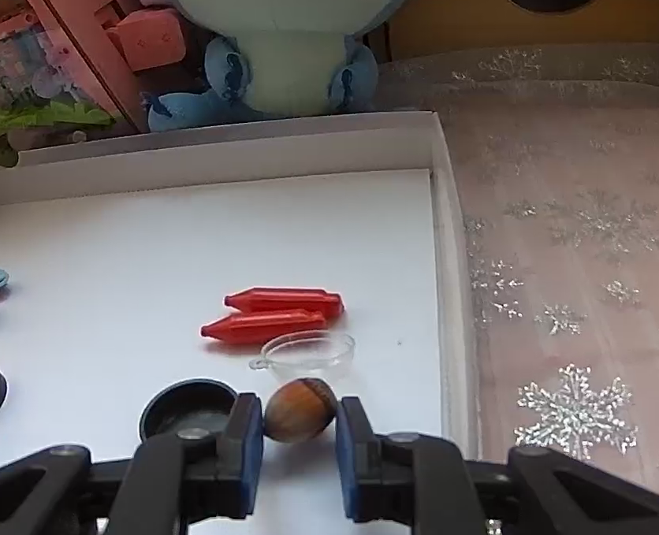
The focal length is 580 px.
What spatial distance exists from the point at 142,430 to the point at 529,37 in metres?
0.352

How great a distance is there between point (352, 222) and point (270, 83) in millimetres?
95

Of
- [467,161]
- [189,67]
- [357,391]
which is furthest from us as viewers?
[189,67]

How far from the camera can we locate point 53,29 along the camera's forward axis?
0.294 metres

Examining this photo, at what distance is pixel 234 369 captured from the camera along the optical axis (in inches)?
8.19

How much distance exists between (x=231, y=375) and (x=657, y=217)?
21.2cm

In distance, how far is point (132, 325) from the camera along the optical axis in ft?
0.767

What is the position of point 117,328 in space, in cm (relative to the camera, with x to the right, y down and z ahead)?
(-8.8, 2.6, 23.2)

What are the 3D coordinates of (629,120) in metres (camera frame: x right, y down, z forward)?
(0.195, -0.095, 0.337)

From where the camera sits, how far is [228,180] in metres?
0.317

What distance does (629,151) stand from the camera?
30.5 centimetres

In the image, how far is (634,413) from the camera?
172 mm

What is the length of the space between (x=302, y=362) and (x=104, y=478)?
0.129 metres

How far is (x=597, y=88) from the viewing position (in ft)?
1.172

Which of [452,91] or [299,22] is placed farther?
[452,91]

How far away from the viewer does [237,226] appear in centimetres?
28.2

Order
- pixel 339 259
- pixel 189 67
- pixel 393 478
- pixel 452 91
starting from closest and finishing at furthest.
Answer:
1. pixel 393 478
2. pixel 339 259
3. pixel 189 67
4. pixel 452 91

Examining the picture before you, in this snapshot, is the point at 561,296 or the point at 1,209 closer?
the point at 561,296

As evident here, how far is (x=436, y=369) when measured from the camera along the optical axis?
0.197 m

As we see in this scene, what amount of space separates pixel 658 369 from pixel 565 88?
0.774ft

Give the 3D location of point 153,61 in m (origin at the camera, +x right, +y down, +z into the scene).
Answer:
(-0.108, -0.128, 0.336)

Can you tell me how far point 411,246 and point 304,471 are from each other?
119 mm

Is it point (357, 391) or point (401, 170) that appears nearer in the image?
point (357, 391)
